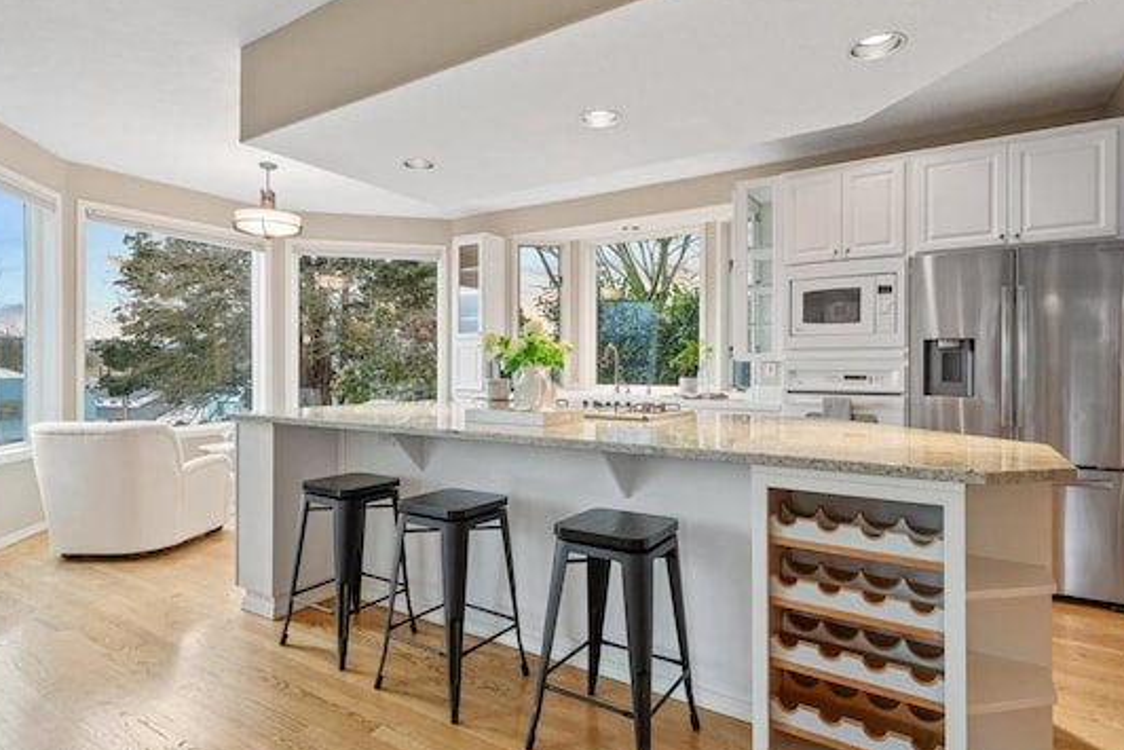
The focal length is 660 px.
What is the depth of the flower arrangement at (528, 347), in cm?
270.7
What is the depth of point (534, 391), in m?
2.660
